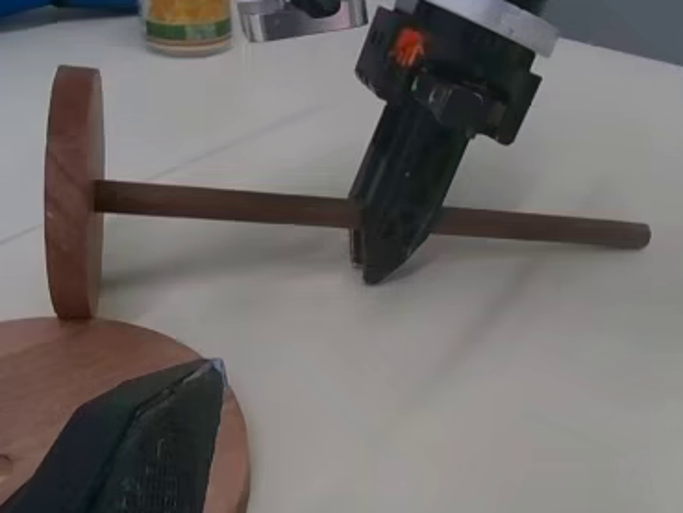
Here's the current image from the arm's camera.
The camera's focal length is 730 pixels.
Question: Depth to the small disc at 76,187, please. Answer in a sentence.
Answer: The depth is 23.8 cm.

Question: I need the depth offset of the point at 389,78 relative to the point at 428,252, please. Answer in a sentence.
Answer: That's about -5.5 cm.

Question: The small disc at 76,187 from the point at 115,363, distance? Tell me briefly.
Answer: Close to 5.7 cm.

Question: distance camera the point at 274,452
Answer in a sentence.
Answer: The point at 274,452 sits about 21.9 cm away.

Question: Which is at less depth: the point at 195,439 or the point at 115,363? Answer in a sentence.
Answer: The point at 195,439 is nearer.

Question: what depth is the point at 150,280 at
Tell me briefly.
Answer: Roughly 29.6 cm from the viewpoint.

